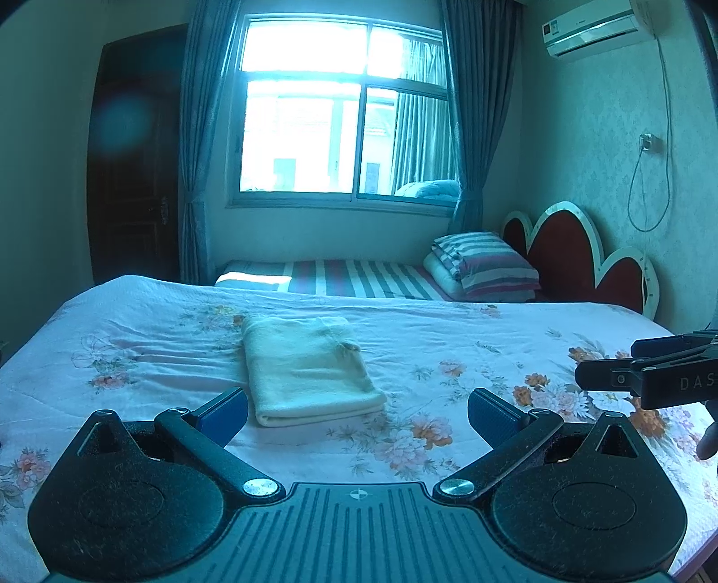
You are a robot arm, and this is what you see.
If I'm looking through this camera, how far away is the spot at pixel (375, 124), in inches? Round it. 84 in.
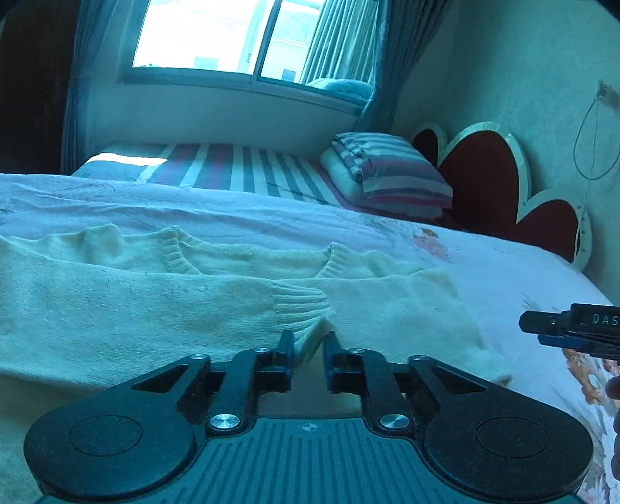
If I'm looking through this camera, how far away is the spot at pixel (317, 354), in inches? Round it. 6 in.
